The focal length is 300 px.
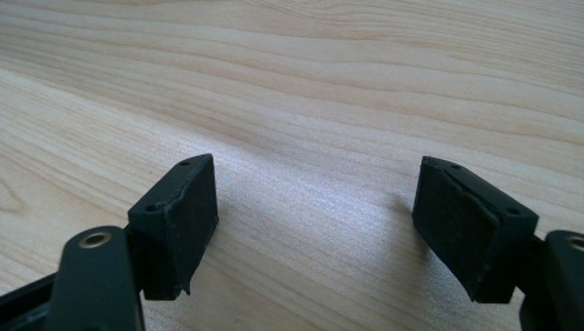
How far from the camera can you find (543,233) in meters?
0.104

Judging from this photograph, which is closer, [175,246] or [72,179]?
[175,246]

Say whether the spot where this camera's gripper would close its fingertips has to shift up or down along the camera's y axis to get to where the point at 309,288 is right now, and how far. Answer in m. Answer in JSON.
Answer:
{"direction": "down", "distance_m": 0.033}

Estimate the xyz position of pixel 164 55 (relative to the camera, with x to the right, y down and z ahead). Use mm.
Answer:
(-61, -52, 142)

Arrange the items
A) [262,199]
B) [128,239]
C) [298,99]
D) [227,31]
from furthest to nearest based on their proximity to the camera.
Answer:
1. [227,31]
2. [298,99]
3. [262,199]
4. [128,239]

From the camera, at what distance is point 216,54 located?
0.143m

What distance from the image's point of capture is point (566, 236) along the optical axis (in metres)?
0.062

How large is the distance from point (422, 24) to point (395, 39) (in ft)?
0.065

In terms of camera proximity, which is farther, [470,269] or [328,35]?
[328,35]

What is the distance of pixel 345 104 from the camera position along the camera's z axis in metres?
0.130

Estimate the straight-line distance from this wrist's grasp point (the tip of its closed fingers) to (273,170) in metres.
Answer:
0.017

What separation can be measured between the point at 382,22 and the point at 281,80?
6.6 cm

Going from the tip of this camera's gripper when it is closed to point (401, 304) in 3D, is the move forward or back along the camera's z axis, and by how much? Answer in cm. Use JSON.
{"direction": "back", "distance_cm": 1.9}

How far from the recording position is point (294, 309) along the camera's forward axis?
0.092 meters

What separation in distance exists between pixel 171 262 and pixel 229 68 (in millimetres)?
100

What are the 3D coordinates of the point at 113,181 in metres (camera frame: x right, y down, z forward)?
(-0.067, 0.006, 0.112)

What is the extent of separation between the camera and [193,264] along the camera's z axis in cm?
7.3

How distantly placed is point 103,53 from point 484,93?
0.179m

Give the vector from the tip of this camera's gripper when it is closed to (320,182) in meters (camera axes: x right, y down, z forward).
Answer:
(0.002, 0.000, 0.000)

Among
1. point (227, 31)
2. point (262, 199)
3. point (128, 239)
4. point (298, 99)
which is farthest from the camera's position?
point (227, 31)

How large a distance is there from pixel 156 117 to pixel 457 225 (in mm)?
116

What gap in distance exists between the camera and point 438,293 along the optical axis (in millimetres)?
95

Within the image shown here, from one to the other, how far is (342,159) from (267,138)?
1.22 inches

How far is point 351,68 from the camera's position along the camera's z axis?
14.0 cm

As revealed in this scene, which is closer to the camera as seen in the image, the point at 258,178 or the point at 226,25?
the point at 258,178

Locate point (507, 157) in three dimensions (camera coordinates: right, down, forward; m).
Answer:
(0.087, -0.003, 0.119)

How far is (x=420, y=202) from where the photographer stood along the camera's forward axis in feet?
0.295
